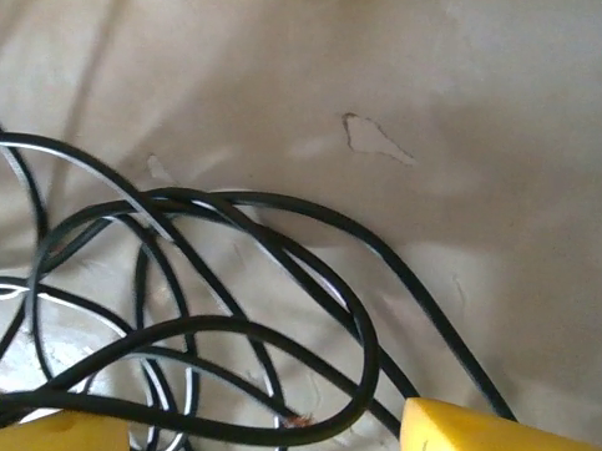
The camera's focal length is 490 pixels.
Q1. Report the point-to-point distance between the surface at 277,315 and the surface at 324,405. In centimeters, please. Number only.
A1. 2.7

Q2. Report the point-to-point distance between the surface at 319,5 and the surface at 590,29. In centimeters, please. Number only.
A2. 4.6

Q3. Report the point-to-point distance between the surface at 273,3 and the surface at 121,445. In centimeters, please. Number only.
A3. 8.9

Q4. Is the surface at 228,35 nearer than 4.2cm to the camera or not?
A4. no

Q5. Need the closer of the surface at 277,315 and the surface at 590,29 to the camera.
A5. surface at 590,29

